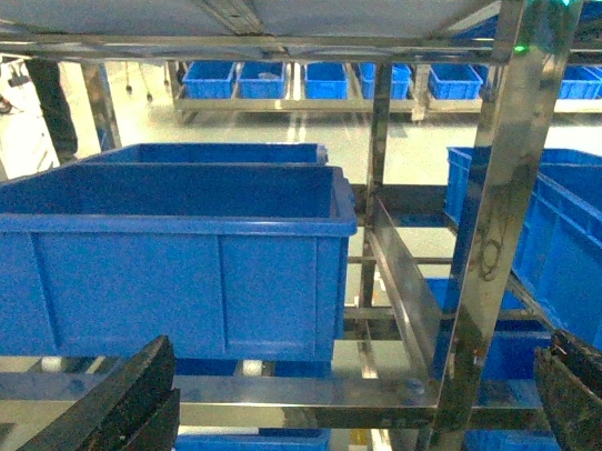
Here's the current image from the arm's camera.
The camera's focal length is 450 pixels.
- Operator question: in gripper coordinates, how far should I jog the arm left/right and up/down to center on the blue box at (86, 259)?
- 25.1 centimetres to the left, 18.2 centimetres down
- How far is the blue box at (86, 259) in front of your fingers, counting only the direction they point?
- About 31.6 centimetres
